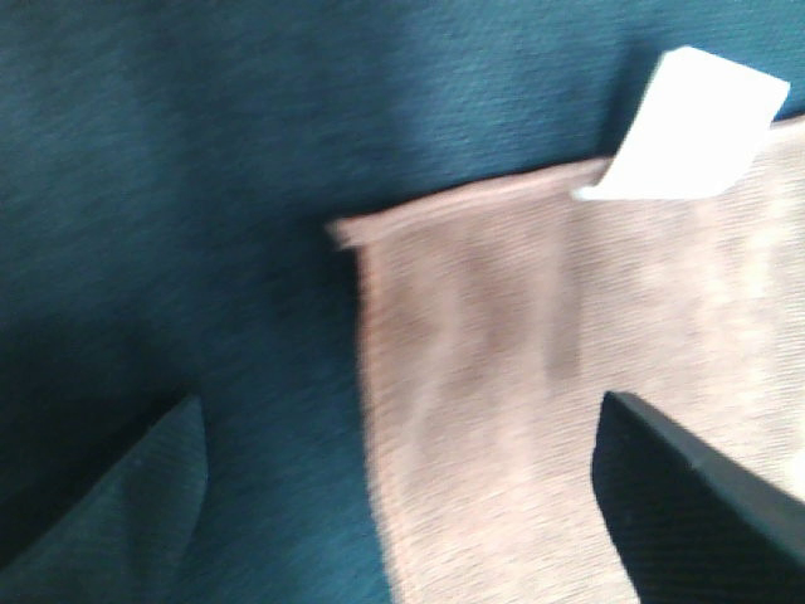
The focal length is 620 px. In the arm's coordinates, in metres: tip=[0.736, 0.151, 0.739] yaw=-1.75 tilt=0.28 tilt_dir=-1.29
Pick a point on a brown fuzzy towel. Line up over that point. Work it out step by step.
Brown fuzzy towel: pixel (521, 301)
Going straight down, the gripper lands at: (391, 423)
Gap right in the picture ≈ 0.027 m
Gap up in the picture ≈ 0.024 m
Picture right, in the arm's axes = (cos(yaw), sin(yaw)) = (cos(-1.75), sin(-1.75)) = (-0.178, -0.984)
Picture up, in the arm's axes = (-sin(yaw), cos(yaw)) = (0.984, -0.178)
Move = gap right * picture right + gap up * picture up = 0.027 * (-0.178, -0.984) + 0.024 * (0.984, -0.178) = (0.019, -0.031) m
Goal = tip + move = (0.736, 0.151) + (0.019, -0.031) = (0.755, 0.120) m
Distance to move = sqrt(0.019^2 + (-0.031)^2) = 0.036 m
Lined up already (within 0.02 m)? 0.036 >= 0.02, so no
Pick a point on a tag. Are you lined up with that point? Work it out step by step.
Tag: pixel (708, 110)
Going straight down, the gripper lands at: (391, 423)
Gap right in the picture ≈ 0.059 m
Gap up in the picture ≈ 0.062 m
Picture right, in the arm's axes = (cos(yaw), sin(yaw)) = (cos(-1.75), sin(-1.75)) = (-0.178, -0.984)
Picture up, in the arm's axes = (-sin(yaw), cos(yaw)) = (0.984, -0.178)
Move = gap right * picture right + gap up * picture up = 0.059 * (-0.178, -0.984) + 0.062 * (0.984, -0.178) = (0.051, -0.069) m
Goal = tip + move = (0.736, 0.151) + (0.051, -0.069) = (0.787, 0.082) m
Distance to move = sqrt(0.051^2 + (-0.069)^2) = 0.086 m
Lined up (within 0.02 m)? 0.086 >= 0.02, so no
